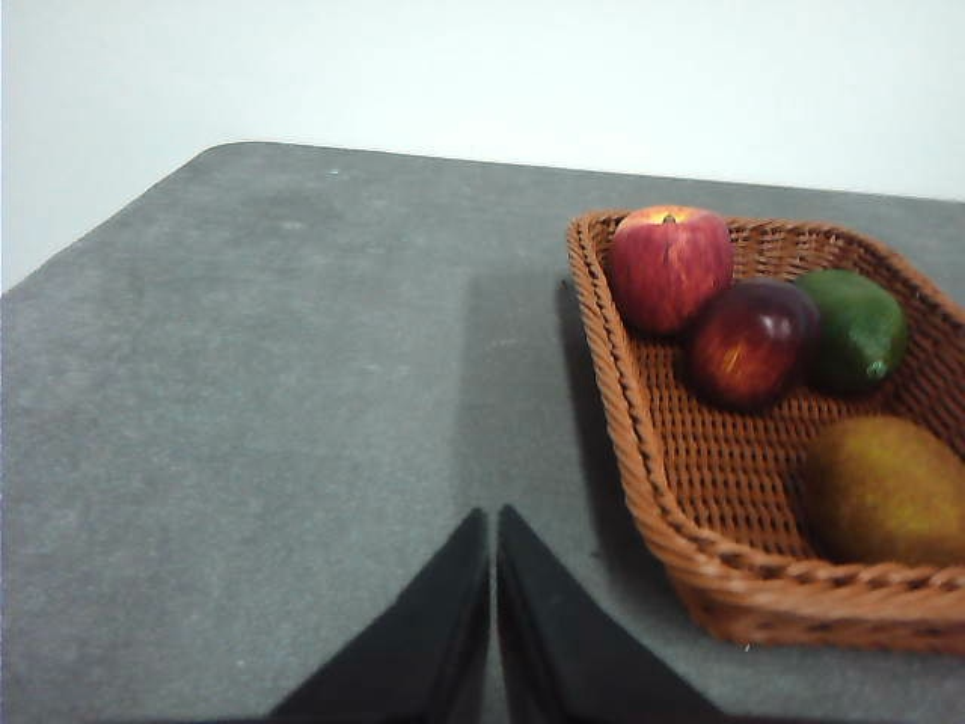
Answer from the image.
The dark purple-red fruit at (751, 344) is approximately 68 mm in width.
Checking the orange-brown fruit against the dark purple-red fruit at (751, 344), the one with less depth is the orange-brown fruit.
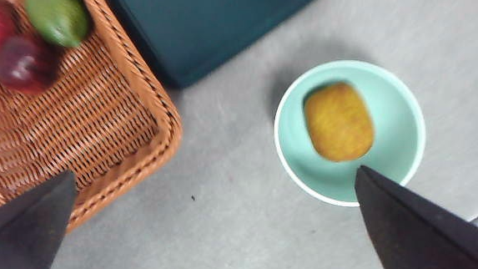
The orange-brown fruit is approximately 54 mm in width.
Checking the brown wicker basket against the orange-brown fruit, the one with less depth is the orange-brown fruit.
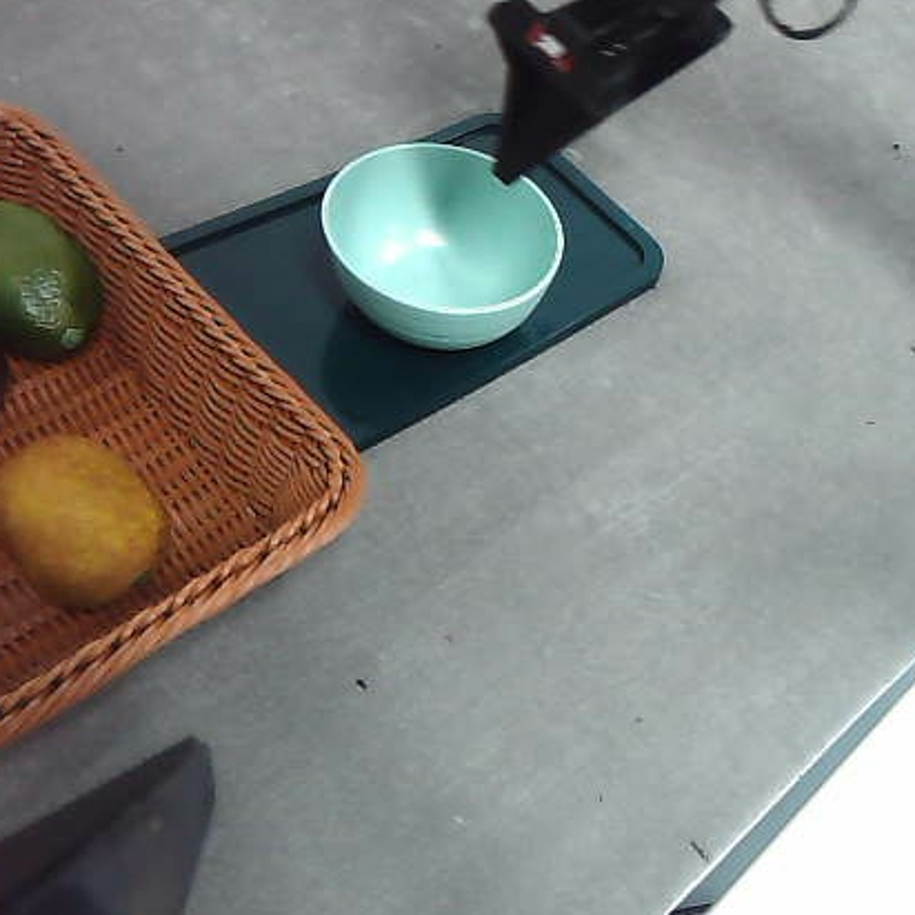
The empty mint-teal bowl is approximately 120 mm in width.
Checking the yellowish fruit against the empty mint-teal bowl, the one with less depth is the yellowish fruit.
